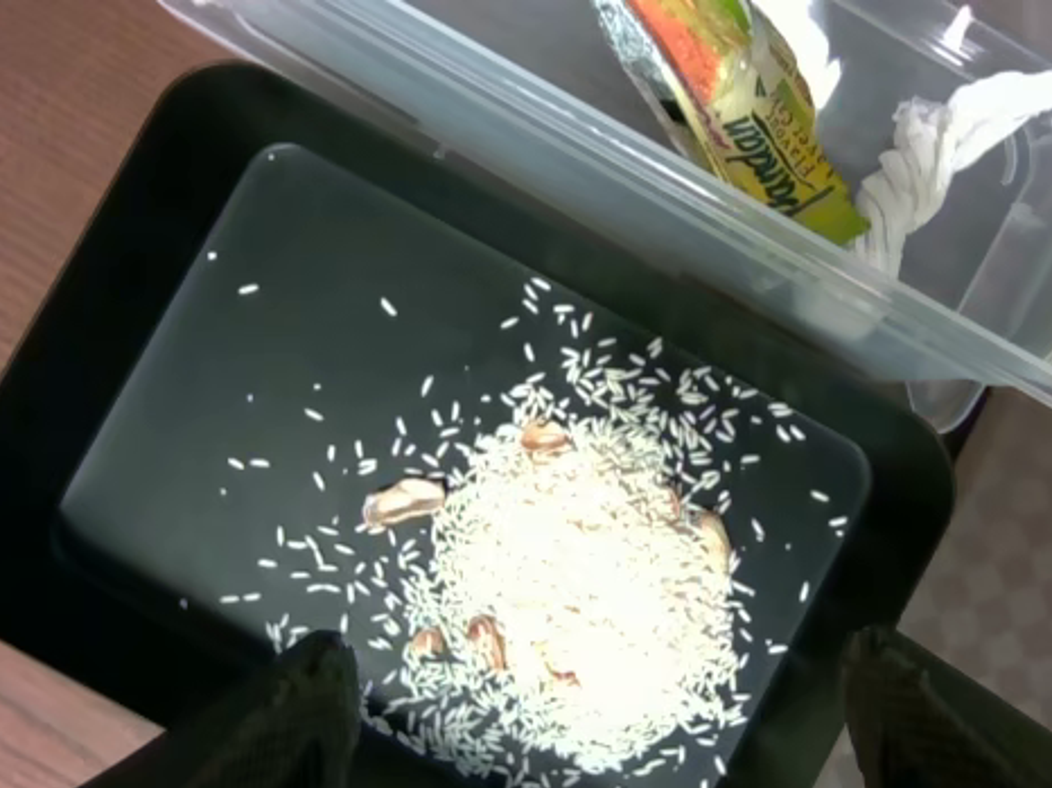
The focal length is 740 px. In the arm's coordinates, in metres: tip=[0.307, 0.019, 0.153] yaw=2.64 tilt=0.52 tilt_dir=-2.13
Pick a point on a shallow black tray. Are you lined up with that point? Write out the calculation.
Shallow black tray: pixel (19, 576)
Spot straight below the gripper: (574, 533)
Gap right in the image ~ -0.184 m
Gap up in the image ~ -0.016 m
Image right, in the arm's axes = (cos(yaw), sin(yaw)) = (cos(2.64), sin(2.64)) = (-0.877, 0.481)
Image up, in the arm's axes = (-sin(yaw), cos(yaw)) = (-0.481, -0.877)
Move = gap right * image right + gap up * image up = -0.184 * (-0.877, 0.481) + (-0.016) * (-0.481, -0.877) = (0.169, -0.074) m
Target = tip + move = (0.307, 0.019) + (0.169, -0.074) = (0.476, -0.055) m
Distance to move = sqrt(0.169**2 + (-0.074)**2) = 0.184 m
Lined up (within 0.02 m)? 0.184 >= 0.02, so no
